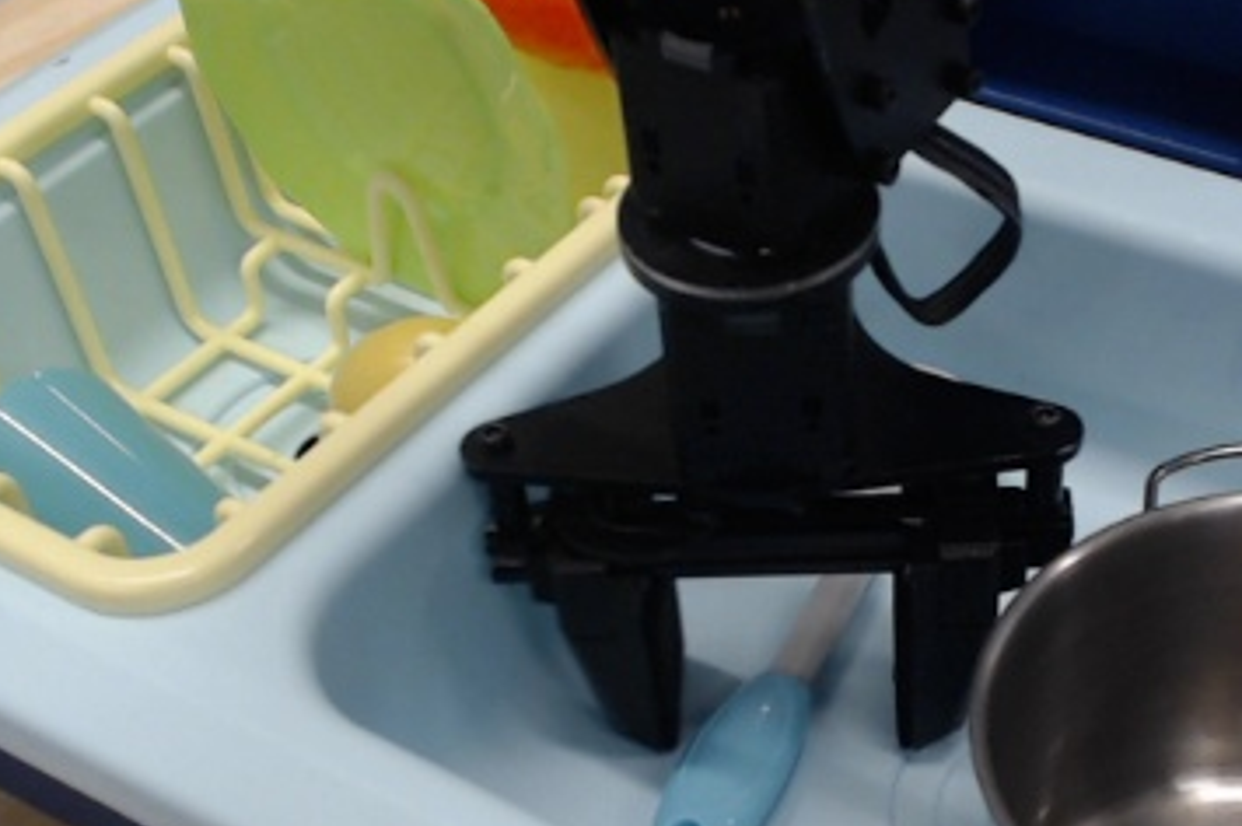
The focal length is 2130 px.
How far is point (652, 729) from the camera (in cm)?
38.7
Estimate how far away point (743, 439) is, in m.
0.34
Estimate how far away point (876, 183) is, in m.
0.31
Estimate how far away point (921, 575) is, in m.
0.36
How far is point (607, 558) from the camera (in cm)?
35.6
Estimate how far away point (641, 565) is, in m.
0.37
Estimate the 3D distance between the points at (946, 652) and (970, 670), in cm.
0.7
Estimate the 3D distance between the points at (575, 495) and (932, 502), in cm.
6.1
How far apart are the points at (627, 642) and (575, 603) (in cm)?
1.2
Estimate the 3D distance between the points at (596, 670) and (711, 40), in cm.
12.3
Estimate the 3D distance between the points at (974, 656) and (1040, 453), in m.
0.04
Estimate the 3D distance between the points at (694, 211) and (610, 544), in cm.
6.8
